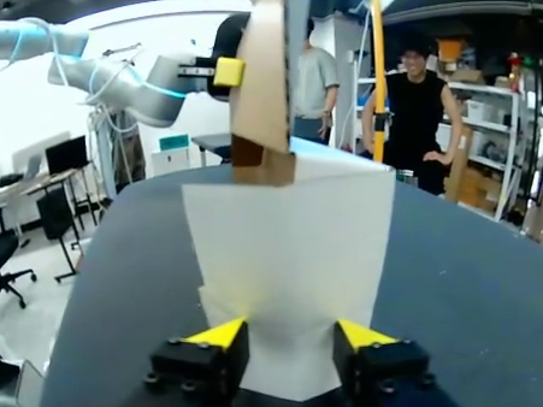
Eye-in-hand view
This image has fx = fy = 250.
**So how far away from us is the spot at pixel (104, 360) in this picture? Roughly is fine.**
6 inches

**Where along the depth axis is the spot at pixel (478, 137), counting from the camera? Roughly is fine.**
70 inches

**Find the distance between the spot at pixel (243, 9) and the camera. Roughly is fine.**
102 inches

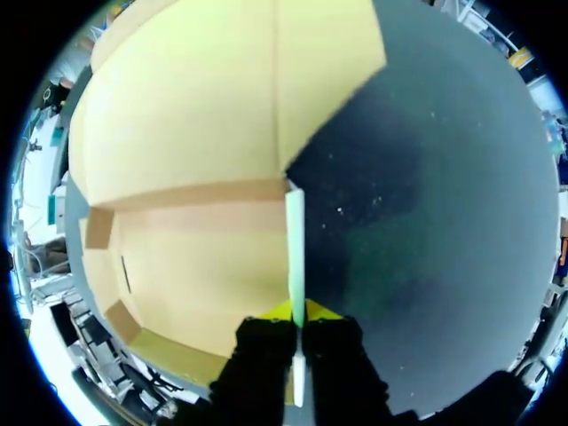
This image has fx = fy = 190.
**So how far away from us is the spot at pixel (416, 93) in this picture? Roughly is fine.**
4 inches

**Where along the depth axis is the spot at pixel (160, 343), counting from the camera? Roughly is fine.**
5 inches

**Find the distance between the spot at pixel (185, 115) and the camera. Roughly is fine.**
4 inches

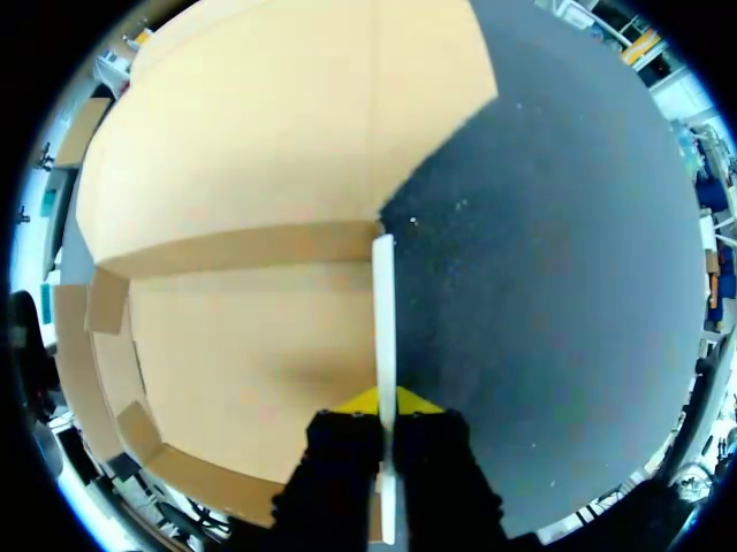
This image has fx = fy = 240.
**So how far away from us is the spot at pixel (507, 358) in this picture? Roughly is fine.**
4 inches

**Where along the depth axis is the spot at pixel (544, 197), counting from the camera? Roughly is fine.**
4 inches

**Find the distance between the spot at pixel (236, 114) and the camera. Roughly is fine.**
4 inches

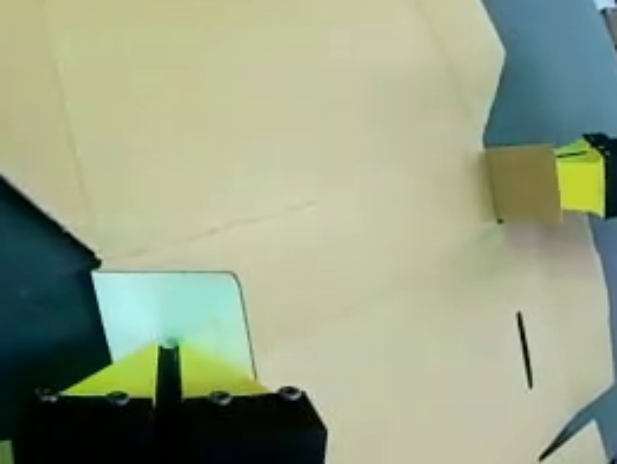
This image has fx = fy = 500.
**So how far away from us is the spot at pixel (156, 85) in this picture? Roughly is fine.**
5 inches

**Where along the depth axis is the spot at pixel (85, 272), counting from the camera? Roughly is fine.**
5 inches

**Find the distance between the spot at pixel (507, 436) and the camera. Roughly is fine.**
9 inches

